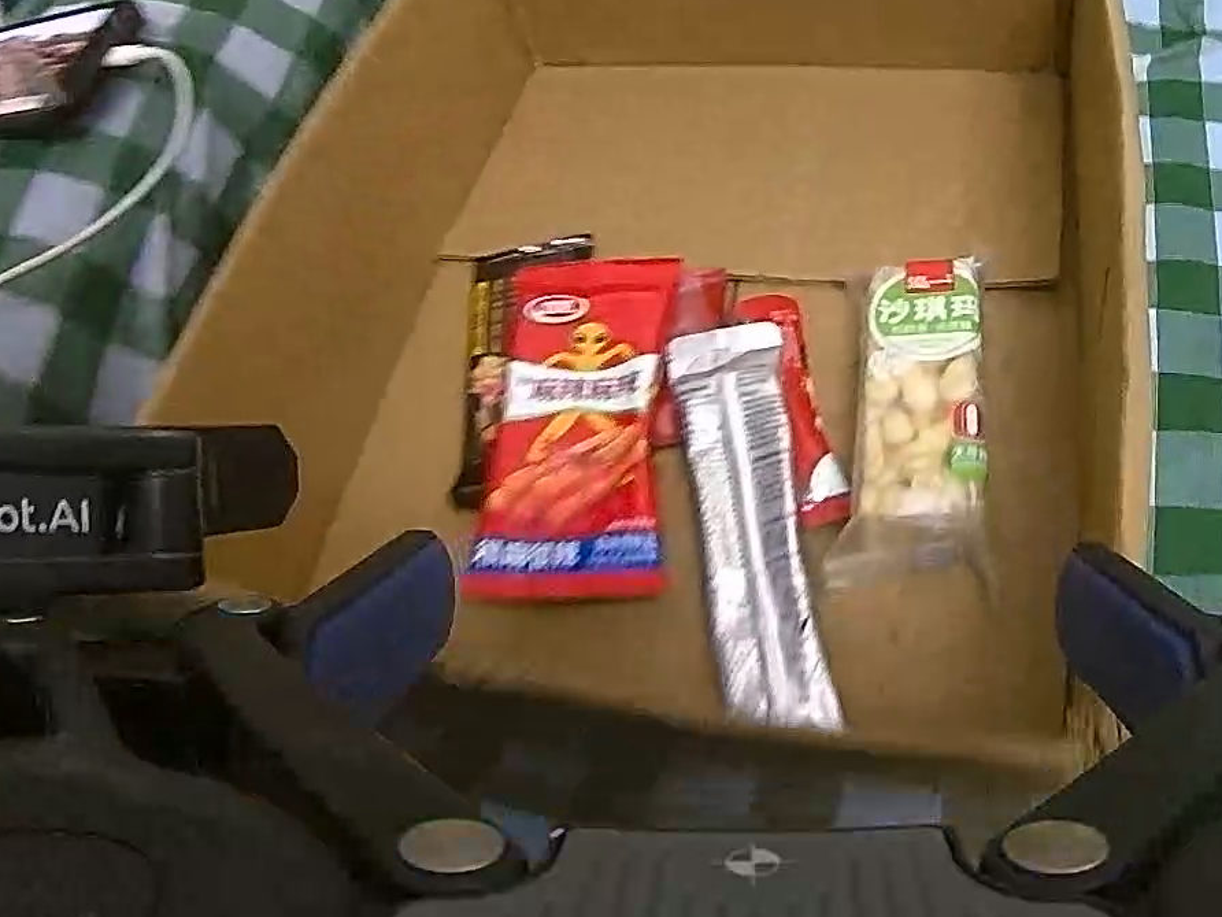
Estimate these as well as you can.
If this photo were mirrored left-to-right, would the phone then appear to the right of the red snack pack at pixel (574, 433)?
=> yes
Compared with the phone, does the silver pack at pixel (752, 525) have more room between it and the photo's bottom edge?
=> no
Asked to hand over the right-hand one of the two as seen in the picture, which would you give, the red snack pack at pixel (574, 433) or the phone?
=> the red snack pack
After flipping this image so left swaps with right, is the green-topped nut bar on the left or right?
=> left
